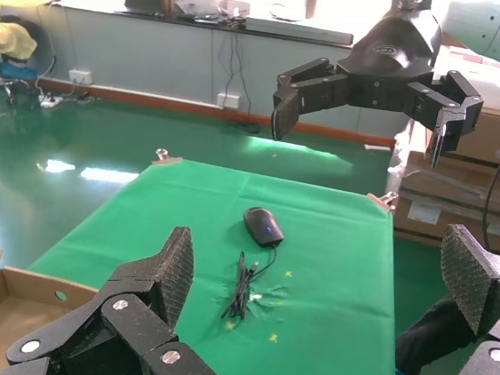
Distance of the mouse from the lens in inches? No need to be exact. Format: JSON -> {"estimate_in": 29}
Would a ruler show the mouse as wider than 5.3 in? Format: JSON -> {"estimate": false}
